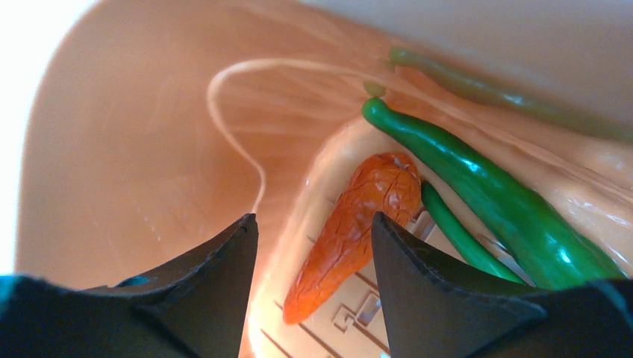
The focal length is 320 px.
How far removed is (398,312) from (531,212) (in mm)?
89

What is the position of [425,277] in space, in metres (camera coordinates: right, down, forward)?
(0.026, 0.023, 0.077)

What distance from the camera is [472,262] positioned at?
6.57 inches

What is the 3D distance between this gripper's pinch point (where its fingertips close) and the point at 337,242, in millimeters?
37

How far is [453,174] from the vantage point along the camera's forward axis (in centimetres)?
16.0

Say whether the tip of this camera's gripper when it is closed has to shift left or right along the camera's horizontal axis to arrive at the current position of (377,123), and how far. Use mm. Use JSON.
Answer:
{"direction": "right", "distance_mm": 32}

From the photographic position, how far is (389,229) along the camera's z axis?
11.8cm

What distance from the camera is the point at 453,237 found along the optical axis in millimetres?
172

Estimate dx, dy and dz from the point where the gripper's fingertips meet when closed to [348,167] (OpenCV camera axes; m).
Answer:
(0.021, -0.027, 0.055)

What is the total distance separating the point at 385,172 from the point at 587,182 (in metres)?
0.088

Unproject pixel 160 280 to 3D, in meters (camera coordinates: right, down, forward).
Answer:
(-0.037, 0.023, 0.075)

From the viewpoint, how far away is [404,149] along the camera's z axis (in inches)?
7.14

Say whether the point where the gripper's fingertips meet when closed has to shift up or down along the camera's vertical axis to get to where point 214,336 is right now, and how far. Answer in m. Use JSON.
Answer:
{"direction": "down", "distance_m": 0.024}

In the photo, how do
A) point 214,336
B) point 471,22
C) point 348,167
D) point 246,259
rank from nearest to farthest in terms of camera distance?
point 214,336
point 246,259
point 471,22
point 348,167

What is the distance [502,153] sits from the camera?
0.510 feet

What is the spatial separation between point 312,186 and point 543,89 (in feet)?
0.447

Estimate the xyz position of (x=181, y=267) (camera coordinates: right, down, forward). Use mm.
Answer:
(-36, 23, 85)

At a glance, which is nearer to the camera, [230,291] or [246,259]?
[230,291]

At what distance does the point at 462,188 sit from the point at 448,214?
0.067 ft

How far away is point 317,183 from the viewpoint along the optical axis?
0.217m

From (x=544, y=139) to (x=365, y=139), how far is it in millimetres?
90

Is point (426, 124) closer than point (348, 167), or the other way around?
point (426, 124)

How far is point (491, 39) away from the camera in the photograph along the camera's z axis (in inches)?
6.10

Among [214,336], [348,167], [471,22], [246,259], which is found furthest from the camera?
[348,167]

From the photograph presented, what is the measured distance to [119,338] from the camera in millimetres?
51

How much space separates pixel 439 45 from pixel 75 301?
0.180m
